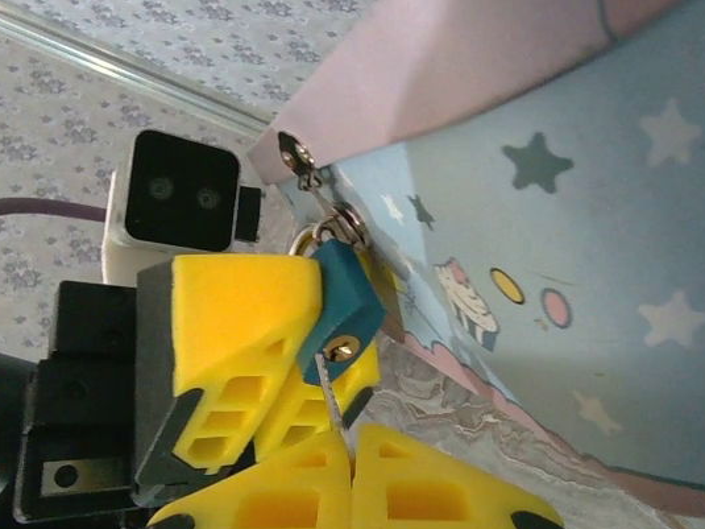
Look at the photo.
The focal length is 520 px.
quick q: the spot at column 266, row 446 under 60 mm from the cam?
no
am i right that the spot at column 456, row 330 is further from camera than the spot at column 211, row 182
no
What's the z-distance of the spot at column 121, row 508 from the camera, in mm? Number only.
152
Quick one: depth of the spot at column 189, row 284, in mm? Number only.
120
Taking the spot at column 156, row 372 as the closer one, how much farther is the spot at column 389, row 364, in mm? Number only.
204
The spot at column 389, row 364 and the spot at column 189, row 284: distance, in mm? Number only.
226
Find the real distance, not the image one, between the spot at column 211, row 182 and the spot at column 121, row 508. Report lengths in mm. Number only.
114
